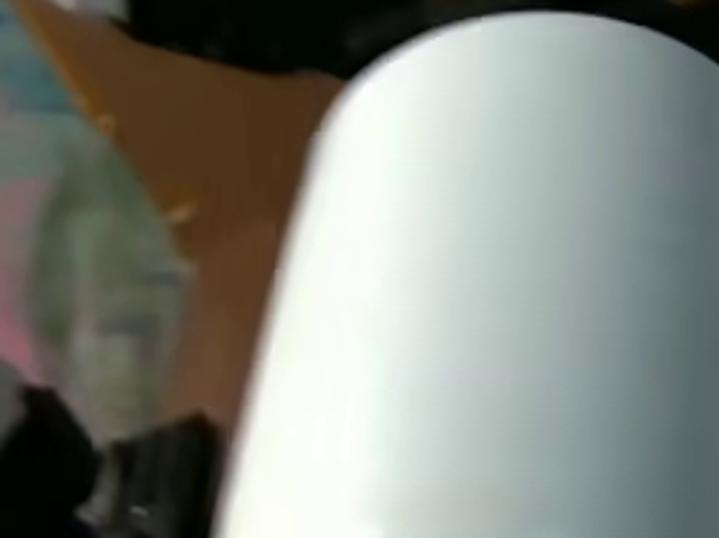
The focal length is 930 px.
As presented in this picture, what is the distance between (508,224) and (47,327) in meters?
1.046

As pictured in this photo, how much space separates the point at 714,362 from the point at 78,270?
1.029 m

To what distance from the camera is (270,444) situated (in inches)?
4.22

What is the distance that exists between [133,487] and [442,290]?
551 mm

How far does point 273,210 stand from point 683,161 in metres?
0.944

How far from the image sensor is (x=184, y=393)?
0.771 metres

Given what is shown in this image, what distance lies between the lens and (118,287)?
1080 millimetres

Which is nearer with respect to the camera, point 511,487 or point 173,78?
point 511,487

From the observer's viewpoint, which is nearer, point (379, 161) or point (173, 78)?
point (379, 161)

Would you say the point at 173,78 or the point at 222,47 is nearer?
the point at 222,47

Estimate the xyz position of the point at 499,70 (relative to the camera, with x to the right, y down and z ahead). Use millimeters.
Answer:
(18, -25, 116)

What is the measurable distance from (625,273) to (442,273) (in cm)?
2.0

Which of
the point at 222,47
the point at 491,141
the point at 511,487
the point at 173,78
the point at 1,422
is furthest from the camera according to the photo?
the point at 173,78

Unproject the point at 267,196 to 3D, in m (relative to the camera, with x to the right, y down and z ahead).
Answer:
(-0.092, -0.077, 1.040)

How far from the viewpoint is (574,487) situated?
3.47 inches

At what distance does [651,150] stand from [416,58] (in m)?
0.035

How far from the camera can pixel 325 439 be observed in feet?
0.330

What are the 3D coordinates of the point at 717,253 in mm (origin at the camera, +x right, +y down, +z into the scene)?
(41, -2, 102)

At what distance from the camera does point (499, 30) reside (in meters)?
0.120

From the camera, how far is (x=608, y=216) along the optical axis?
0.102 meters

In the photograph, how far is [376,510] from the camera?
0.093 metres

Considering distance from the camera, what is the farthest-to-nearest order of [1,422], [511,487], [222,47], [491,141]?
[1,422]
[222,47]
[491,141]
[511,487]

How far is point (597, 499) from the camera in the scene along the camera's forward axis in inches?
3.44
